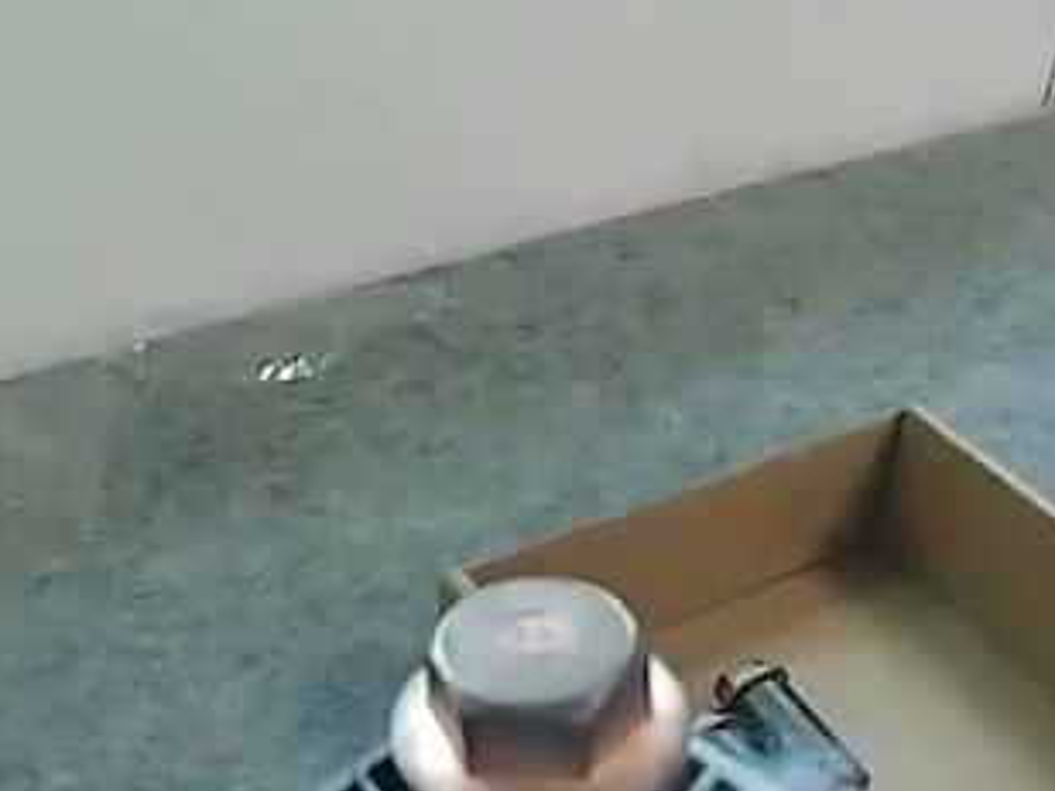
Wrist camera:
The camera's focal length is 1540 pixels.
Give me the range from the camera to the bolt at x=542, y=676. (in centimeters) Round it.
11 cm.
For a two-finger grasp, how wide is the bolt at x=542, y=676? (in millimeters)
16 mm.
